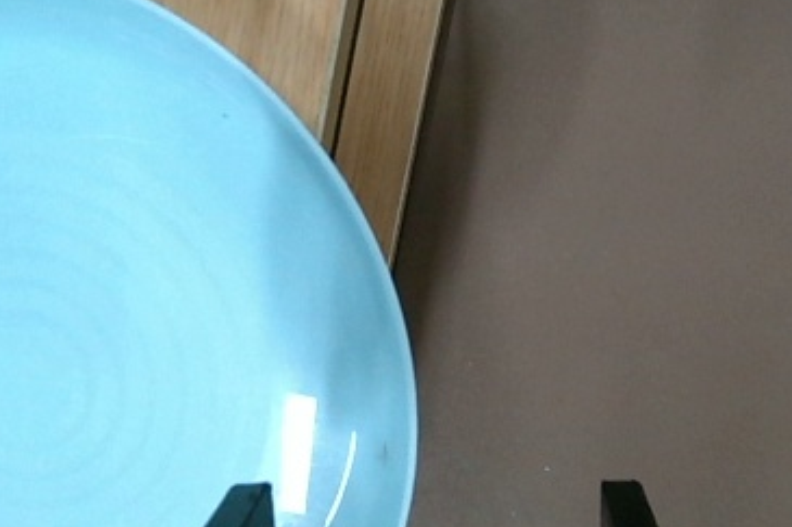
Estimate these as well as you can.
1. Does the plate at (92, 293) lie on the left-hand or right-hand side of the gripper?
left
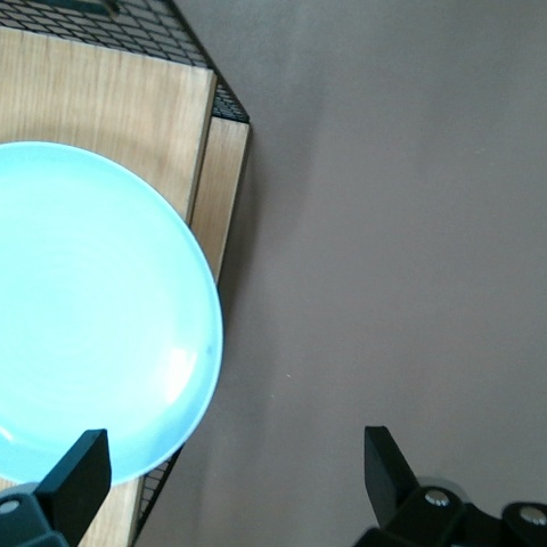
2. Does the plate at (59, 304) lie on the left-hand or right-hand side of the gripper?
left
